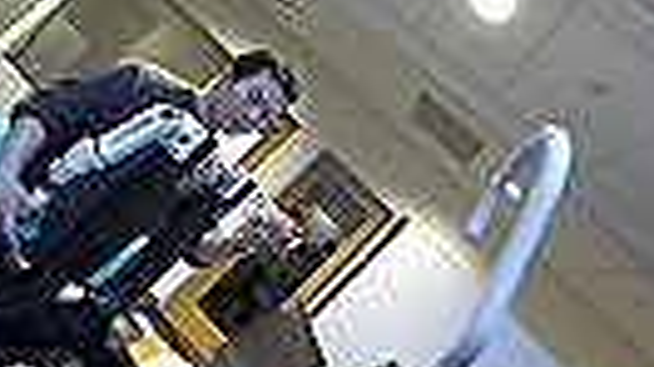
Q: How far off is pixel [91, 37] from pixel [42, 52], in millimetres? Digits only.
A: 510
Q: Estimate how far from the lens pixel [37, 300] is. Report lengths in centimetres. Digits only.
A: 93.6
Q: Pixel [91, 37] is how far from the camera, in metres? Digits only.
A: 4.725
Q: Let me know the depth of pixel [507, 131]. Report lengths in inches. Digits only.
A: 105.2
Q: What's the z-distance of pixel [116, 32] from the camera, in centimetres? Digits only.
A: 473.0
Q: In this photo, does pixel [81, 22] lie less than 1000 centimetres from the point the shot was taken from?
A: yes
